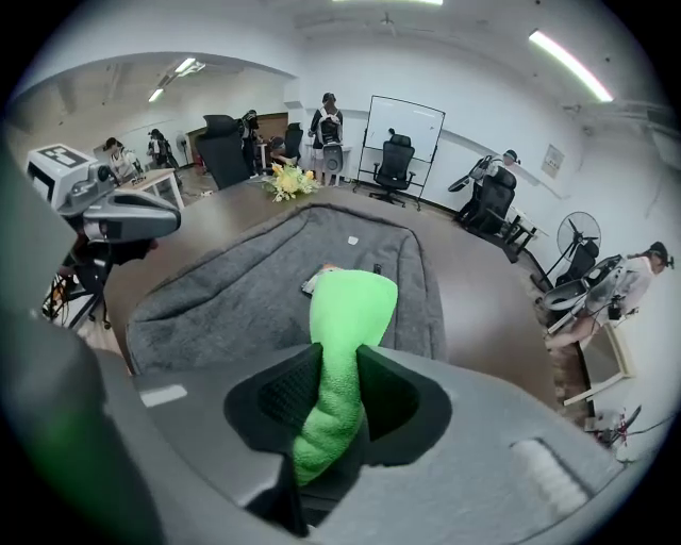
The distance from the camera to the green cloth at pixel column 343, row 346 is 10 cm.
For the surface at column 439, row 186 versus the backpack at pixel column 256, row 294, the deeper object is the surface at column 439, row 186.
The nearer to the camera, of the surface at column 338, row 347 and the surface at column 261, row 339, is the surface at column 338, row 347.
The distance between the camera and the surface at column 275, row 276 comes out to 22 cm.
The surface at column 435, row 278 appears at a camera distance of 24 cm.
